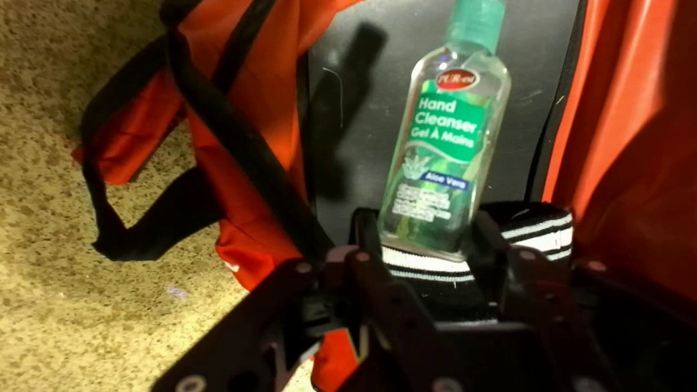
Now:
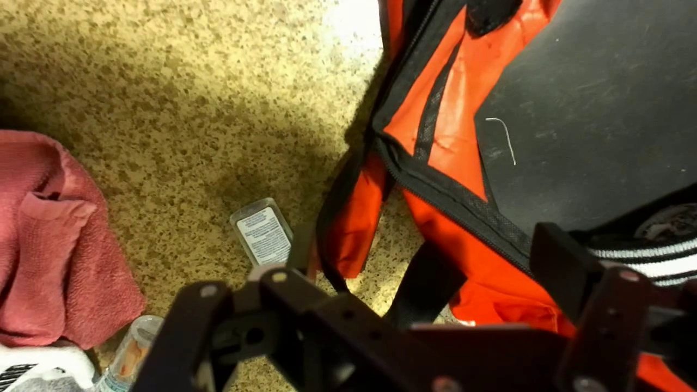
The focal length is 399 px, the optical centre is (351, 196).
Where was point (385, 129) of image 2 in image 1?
[181, 26]
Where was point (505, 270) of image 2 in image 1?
[266, 220]
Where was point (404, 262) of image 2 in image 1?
hidden
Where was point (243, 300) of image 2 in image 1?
on the gripper
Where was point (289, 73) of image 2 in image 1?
out of view
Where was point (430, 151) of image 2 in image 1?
[237, 74]
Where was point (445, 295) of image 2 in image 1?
[192, 227]
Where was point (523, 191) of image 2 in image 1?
[342, 157]
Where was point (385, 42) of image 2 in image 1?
out of view
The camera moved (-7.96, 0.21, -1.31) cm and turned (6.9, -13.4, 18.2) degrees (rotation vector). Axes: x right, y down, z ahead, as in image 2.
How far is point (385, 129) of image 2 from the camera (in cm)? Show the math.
Match in image 1: (181, 26)
Lens distortion: small
Corrected for the turn = (181, 26) rotated by (-6.9, 13.4, -18.2) degrees = (254, 130)
Parallax in x = 254 - 385 = -131 px
Pixels from centre = 254 - 351 = -97 px
Depth = (focal length * move right - pixels from centre * move ahead) / parallax = (399 * (-7.96) - (-97) * (-1.31)) / (-131) = (-3176.04 - 127.07) / (-131) = -3303.11 / (-131) = 25.2 cm
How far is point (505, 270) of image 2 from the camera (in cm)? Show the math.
Match in image 1: (266, 220)
Lens distortion: small
Corrected for the turn = (266, 220) rotated by (-6.9, 13.4, -18.2) degrees = (378, 278)
Parallax in x = 378 - 505 = -127 px
Pixels from centre = 378 - 351 = 27 px
Depth = (focal length * move right - pixels from centre * move ahead) / parallax = (399 * (-7.96) - 27 * (-1.31)) / (-127) = (-3176.04 - (-35.37)) / (-127) = -3140.67 / (-127) = 24.7 cm
